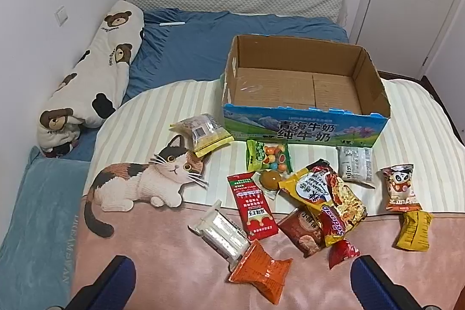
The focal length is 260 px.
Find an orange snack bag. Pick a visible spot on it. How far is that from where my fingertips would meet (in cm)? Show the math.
Where the fingertips would meet: at (243, 249), depth ~ 13.1 cm
Orange snack bag: at (256, 268), depth ~ 41.8 cm
Forward = object depth - fingertip depth = 41.8 - 13.1 = 28.7 cm
Right of the fingertips ~ 2.1 cm
Down from the fingertips ~ 11.0 cm
Straight-line distance = sqrt(forward**2 + right**2 + down**2) = sqrt(28.7**2 + 2.1**2 + 11.0**2) = 30.8 cm
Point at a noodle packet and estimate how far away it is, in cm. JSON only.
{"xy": [400, 189], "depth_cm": 45.7}
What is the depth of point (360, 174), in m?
0.499
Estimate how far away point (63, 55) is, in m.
0.937
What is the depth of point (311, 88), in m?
0.623
